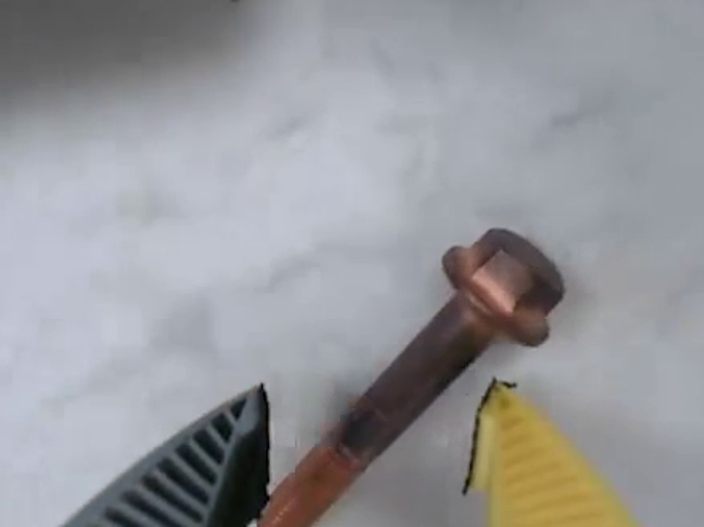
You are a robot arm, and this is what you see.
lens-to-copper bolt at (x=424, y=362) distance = 12.3 cm
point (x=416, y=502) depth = 14.1 cm
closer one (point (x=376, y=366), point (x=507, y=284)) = point (x=507, y=284)
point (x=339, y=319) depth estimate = 13.2 cm
